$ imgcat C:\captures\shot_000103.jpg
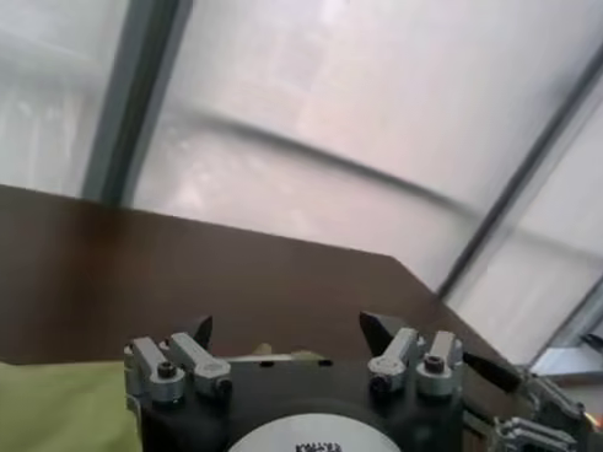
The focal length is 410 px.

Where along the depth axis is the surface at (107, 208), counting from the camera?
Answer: 0.596 meters.
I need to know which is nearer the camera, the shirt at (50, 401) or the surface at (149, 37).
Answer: The shirt at (50, 401).
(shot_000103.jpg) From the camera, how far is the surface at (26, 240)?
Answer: 0.459 meters.
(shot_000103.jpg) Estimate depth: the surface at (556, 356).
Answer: 2.365 meters.
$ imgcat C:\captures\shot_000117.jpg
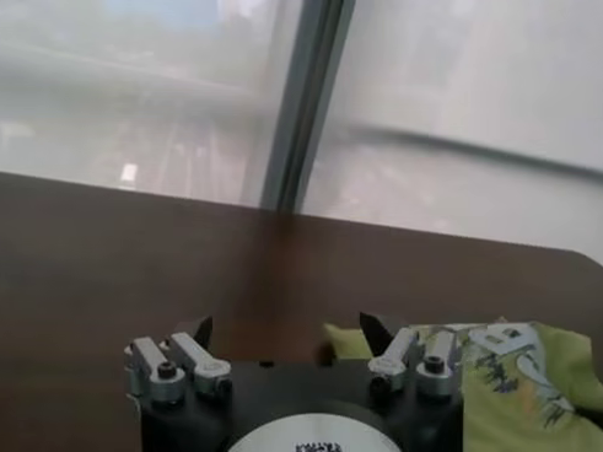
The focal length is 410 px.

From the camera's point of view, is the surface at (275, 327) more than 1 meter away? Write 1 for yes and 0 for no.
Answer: 0
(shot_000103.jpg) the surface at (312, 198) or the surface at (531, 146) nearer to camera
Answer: The surface at (312, 198).
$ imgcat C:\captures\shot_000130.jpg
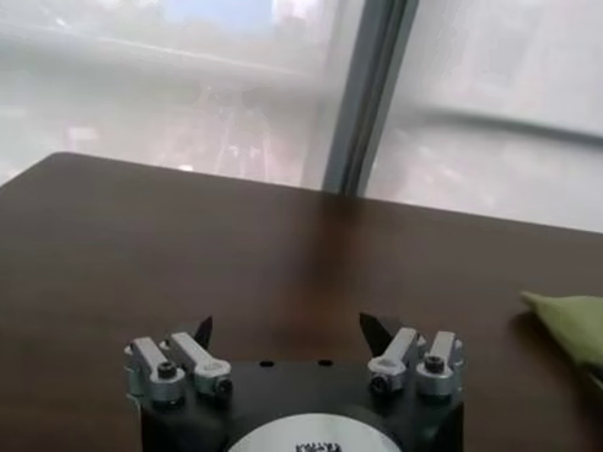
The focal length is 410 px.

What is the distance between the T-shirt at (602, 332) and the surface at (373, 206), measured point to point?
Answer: 0.348 meters.
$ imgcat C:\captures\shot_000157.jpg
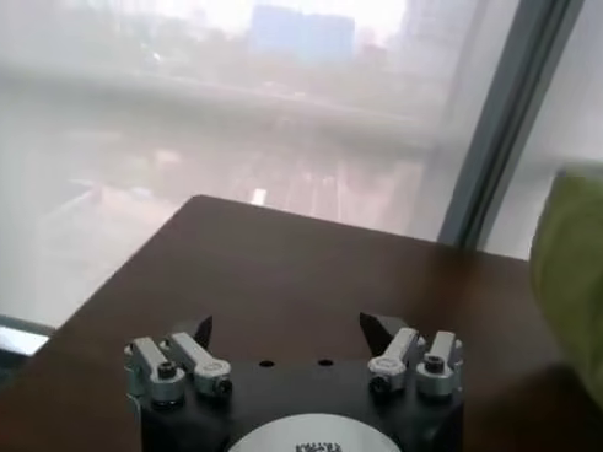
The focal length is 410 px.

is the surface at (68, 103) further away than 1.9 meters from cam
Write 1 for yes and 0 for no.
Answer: 0
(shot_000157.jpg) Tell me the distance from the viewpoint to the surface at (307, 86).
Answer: 0.799 meters.
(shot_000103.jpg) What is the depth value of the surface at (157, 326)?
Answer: 0.440 meters.
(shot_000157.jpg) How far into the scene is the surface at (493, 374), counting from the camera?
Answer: 0.436 meters.
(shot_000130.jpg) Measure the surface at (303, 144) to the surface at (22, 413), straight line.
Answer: 0.700 meters.
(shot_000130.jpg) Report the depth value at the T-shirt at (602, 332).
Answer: 0.433 meters.
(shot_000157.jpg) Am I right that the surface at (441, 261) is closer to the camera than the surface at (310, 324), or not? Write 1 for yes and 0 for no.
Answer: 0
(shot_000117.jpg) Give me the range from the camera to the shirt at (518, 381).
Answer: 0.436 meters.
